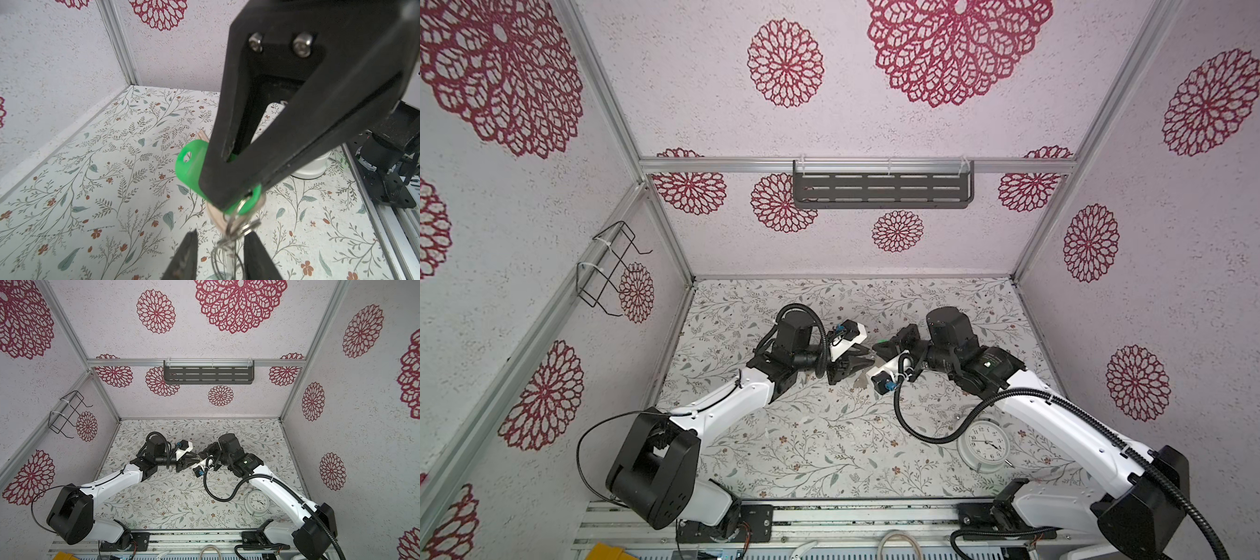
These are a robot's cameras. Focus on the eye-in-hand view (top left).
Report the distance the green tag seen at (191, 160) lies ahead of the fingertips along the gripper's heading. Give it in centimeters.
roughly 1.4 cm
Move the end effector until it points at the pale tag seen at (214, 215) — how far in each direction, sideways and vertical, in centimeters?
left by 0.2 cm and up by 3.0 cm
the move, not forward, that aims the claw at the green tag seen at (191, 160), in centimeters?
left by 1.4 cm and up by 3.9 cm
